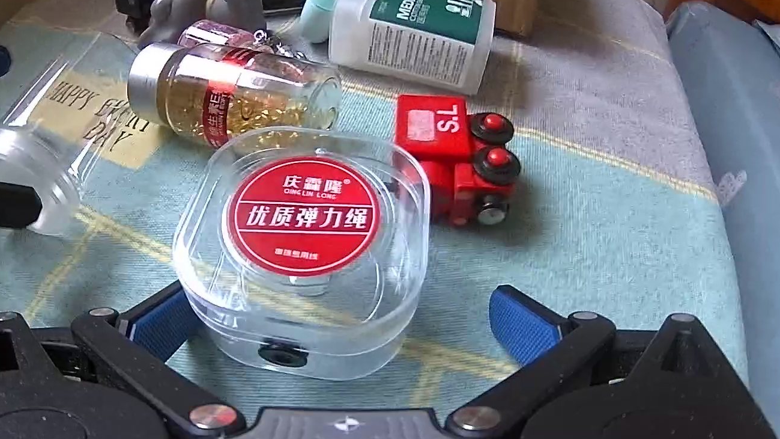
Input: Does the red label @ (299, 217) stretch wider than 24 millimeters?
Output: Yes
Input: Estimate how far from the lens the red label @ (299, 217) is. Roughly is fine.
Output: 129 millimeters
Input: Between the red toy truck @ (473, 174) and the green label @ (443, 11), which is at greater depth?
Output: The green label
